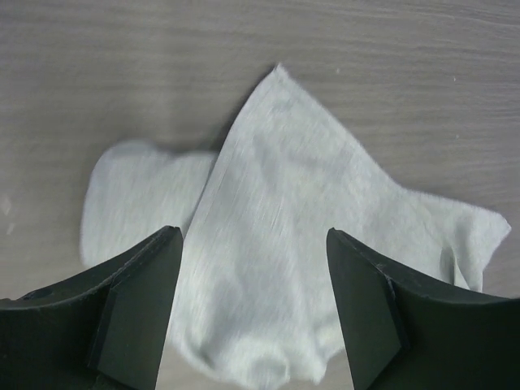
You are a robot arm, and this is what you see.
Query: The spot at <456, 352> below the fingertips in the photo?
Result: yes
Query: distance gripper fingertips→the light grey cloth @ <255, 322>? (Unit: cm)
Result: 18.3 centimeters
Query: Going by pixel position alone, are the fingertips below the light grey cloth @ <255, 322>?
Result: no
